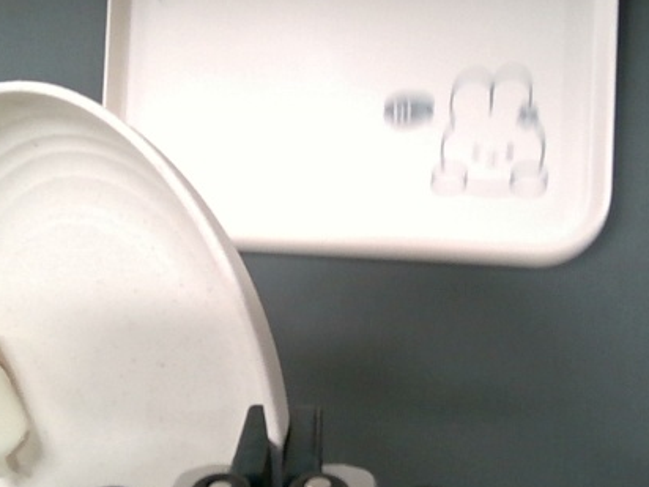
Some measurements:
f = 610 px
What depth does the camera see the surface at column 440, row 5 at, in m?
It's roughly 0.326 m from the lens.
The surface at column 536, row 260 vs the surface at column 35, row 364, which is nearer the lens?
It's the surface at column 35, row 364.
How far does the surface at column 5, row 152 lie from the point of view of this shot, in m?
I'd estimate 0.195 m.
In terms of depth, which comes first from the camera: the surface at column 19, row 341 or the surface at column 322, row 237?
Pretty sure it's the surface at column 19, row 341.
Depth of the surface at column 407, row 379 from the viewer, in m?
Maybe 0.335 m.
